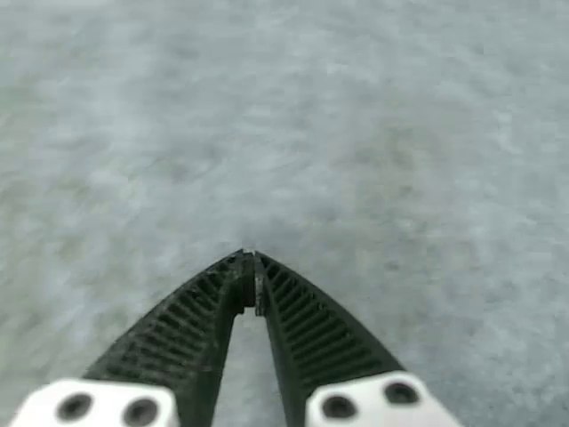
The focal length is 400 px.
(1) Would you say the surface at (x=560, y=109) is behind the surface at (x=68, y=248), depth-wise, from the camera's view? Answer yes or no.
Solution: yes
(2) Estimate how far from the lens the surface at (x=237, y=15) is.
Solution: roughly 194 mm
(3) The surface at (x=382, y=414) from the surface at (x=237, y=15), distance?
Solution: roughly 181 mm
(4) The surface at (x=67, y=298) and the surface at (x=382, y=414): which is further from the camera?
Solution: the surface at (x=67, y=298)
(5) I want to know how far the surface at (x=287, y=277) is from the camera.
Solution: roughly 122 mm
